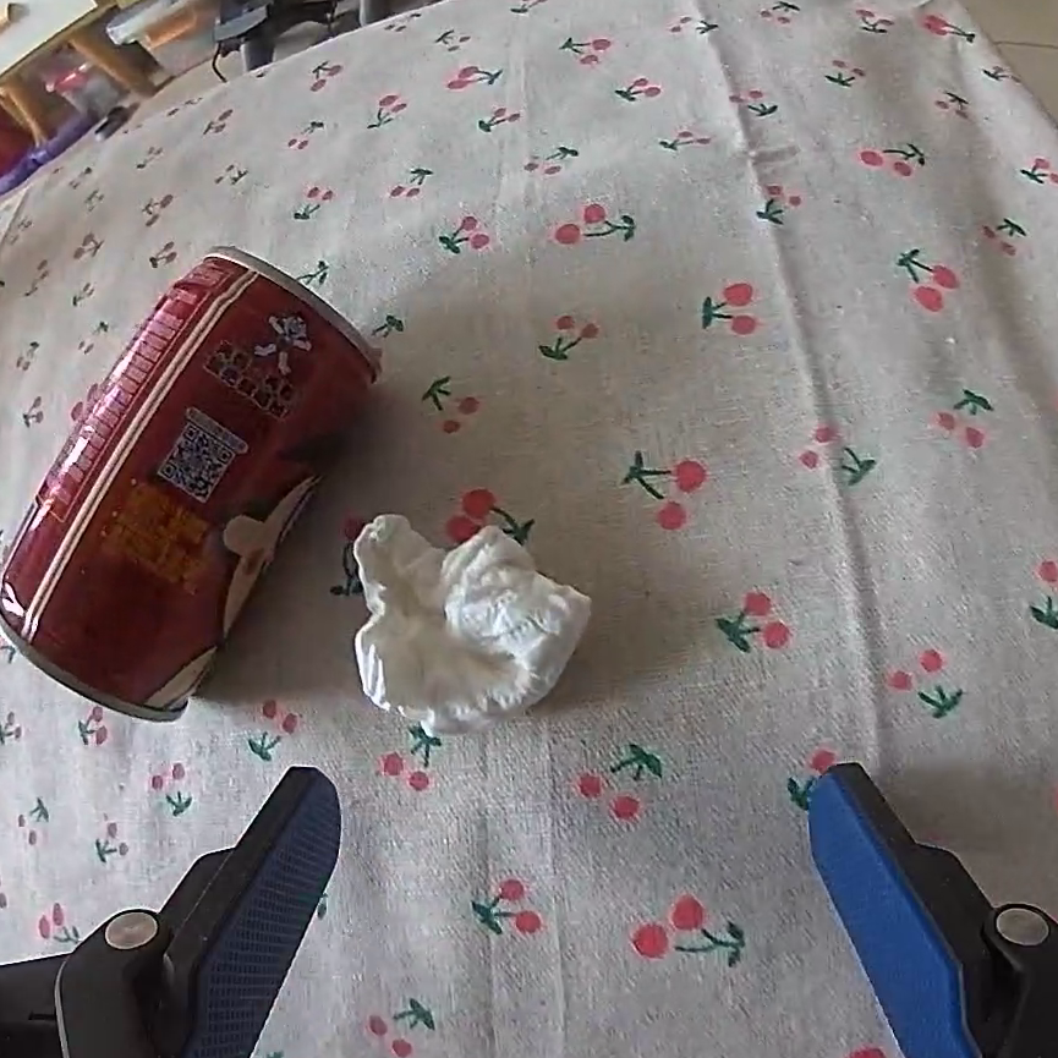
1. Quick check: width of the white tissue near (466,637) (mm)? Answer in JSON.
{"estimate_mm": 35}
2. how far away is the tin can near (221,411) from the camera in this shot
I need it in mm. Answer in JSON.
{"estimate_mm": 122}
